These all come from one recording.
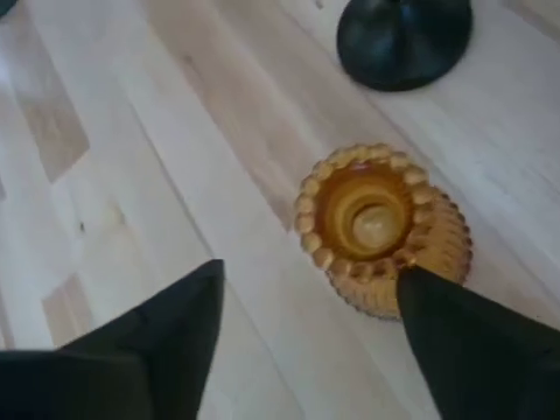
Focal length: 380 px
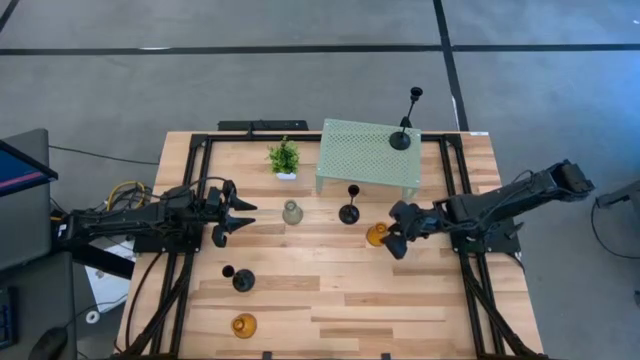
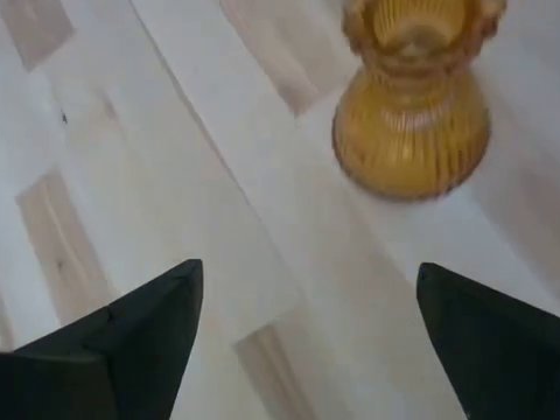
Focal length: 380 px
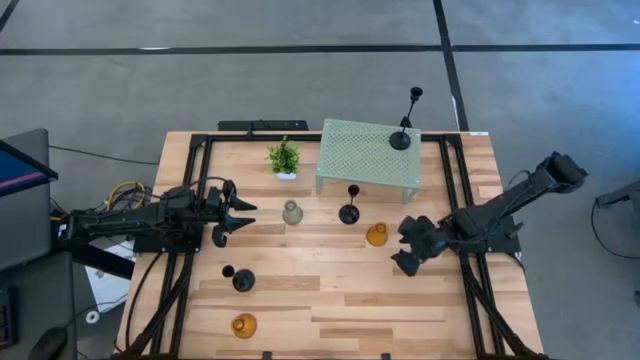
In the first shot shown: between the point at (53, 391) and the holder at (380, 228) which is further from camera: The holder at (380, 228).
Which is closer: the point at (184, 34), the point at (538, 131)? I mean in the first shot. Should be the point at (538, 131).
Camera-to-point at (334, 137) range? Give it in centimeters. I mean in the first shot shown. I'd say 20.5 centimeters.
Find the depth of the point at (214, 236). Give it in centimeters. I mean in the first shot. That's 22.1 centimeters.
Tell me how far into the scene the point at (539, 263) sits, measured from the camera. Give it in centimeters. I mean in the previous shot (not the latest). It's about 15.4 centimeters away.
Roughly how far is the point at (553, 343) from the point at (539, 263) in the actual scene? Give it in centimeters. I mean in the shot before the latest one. That's roughly 11.0 centimeters.
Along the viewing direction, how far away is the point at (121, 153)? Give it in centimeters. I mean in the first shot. About 26.1 centimeters from the camera.
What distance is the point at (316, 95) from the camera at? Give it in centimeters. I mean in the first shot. Somewhere near 21.4 centimeters.
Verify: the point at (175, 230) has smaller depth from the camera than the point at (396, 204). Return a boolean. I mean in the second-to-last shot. False
